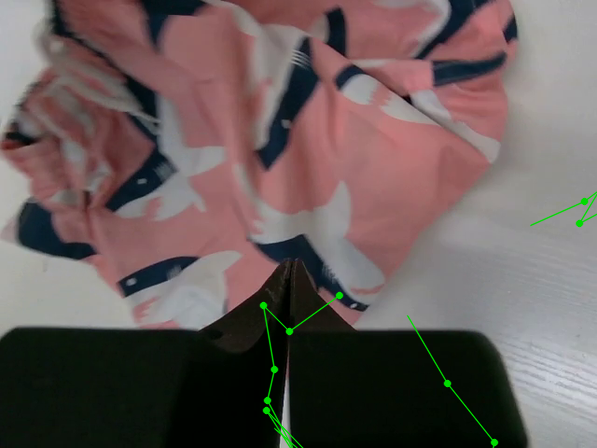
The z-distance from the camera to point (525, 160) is 20.3 cm.
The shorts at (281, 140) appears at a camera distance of 16.8 cm.
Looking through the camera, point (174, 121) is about 19.6 cm away.
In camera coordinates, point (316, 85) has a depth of 17.3 cm.
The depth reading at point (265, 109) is 16.9 cm.
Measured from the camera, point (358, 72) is 17.5 cm away.
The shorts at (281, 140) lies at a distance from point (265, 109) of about 1.6 cm.
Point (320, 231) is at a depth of 18.5 cm.
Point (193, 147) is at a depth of 20.1 cm.
